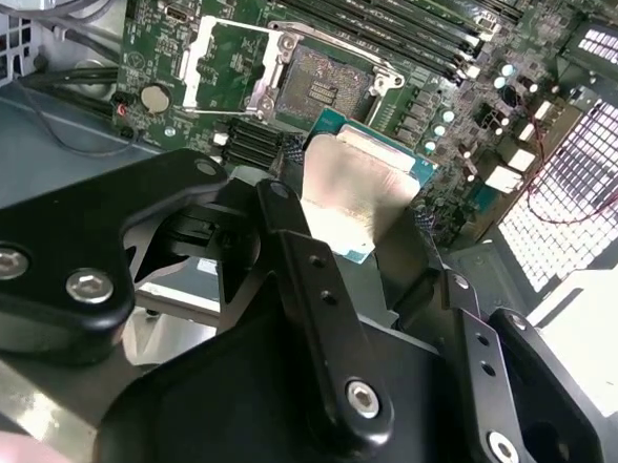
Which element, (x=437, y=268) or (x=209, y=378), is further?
(x=437, y=268)

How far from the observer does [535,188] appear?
0.295 m

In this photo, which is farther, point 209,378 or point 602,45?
point 602,45

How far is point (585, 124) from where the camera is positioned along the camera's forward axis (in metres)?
0.267

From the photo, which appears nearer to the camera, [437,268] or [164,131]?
[437,268]

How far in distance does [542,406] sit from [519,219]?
235 mm

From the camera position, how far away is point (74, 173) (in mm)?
276

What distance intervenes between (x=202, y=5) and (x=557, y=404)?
0.290 meters

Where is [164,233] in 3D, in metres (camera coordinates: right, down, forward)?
(-0.035, 0.000, 0.102)

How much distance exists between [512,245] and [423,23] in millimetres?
168

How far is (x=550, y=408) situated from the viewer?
9.3 centimetres

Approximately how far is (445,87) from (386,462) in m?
0.287

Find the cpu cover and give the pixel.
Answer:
(199, 62)

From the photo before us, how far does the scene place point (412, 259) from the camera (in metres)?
0.133

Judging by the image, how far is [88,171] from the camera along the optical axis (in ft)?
0.930

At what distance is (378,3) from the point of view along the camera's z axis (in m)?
0.265

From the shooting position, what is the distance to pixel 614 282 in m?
0.212

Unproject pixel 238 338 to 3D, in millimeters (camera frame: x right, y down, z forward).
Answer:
(-12, 18, 70)
